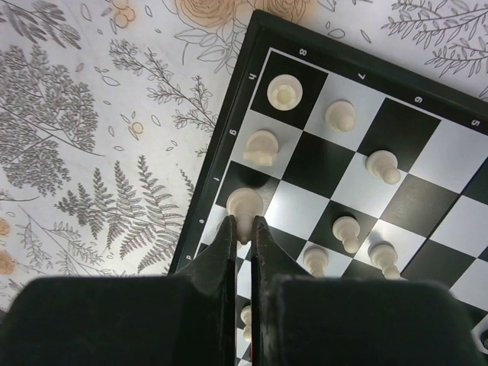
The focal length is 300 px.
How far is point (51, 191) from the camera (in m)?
0.23
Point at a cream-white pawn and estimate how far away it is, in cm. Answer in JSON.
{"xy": [383, 255], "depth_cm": 17.9}
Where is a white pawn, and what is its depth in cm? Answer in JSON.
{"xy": [382, 163], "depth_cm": 15.7}
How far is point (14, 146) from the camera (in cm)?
21.4
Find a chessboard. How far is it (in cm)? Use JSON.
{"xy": [429, 211], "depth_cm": 17.1}
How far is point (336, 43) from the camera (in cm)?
14.7
